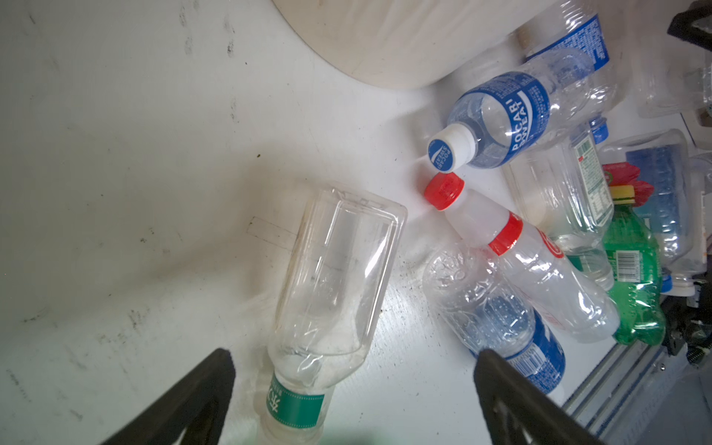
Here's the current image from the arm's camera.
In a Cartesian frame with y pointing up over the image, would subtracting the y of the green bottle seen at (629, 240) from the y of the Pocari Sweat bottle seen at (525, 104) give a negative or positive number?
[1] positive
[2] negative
[1] positive
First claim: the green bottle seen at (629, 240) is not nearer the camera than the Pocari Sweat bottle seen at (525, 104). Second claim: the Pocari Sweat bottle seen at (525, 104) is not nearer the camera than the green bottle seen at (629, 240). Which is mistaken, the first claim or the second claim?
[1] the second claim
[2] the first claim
[1] the second claim
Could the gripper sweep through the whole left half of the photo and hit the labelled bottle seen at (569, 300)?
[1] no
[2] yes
[1] no
